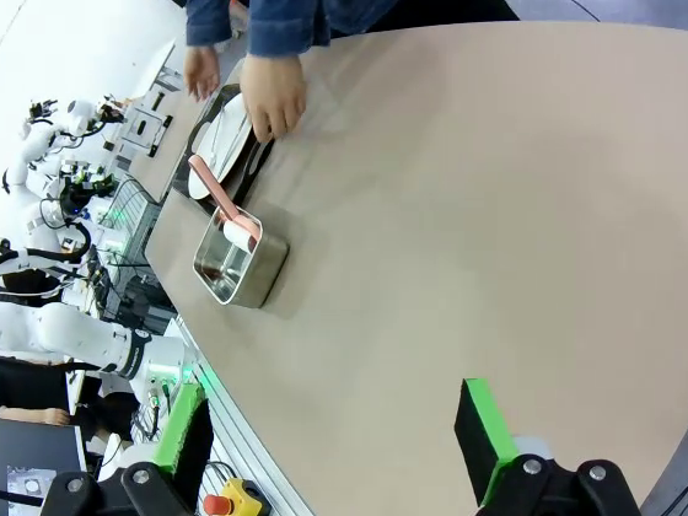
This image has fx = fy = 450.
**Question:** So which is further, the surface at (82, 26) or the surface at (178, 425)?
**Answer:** The surface at (82, 26)

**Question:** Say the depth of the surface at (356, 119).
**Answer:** About 619 mm

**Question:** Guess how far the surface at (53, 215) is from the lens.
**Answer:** About 1015 mm

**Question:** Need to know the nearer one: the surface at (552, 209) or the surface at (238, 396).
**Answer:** The surface at (552, 209)

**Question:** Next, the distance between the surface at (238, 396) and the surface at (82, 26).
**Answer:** About 5361 mm

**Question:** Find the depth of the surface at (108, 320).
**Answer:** About 1991 mm

